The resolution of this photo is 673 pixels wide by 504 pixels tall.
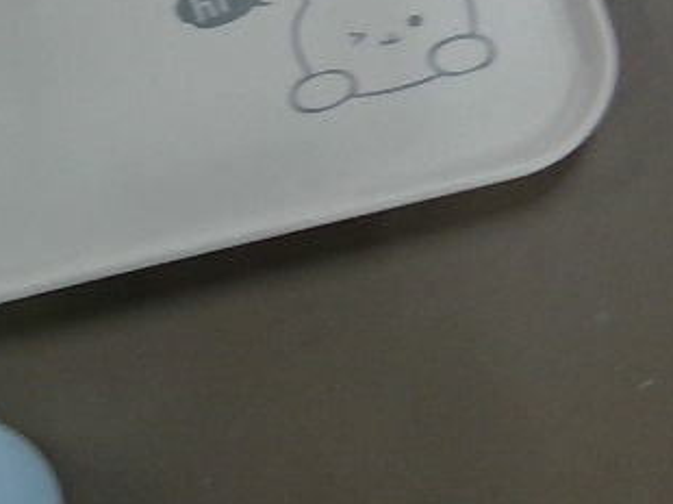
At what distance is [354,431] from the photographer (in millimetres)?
282

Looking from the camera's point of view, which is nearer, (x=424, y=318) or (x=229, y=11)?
(x=424, y=318)

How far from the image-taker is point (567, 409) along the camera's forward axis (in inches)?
11.04

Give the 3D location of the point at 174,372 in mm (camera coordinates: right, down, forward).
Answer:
(-46, 34, 288)

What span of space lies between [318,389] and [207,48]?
0.356 ft

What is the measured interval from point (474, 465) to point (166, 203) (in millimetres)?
113

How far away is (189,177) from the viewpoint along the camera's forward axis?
0.298m

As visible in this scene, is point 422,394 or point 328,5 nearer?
point 422,394

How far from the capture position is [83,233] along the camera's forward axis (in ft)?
0.972

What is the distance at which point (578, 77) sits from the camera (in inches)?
11.64

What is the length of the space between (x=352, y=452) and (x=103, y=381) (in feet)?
0.241

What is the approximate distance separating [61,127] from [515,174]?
0.136 meters

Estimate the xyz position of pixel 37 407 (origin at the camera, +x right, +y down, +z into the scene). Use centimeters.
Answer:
(-8.6, 4.5, 28.8)

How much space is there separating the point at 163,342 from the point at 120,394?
19mm

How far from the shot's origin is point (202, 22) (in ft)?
1.009

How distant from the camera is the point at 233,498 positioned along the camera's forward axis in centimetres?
28.1

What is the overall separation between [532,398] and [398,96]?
9.2cm

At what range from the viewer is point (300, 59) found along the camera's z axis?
30.3 centimetres

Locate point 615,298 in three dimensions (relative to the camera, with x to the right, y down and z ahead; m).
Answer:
(0.074, 0.012, 0.285)

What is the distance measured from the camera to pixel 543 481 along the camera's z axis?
277mm
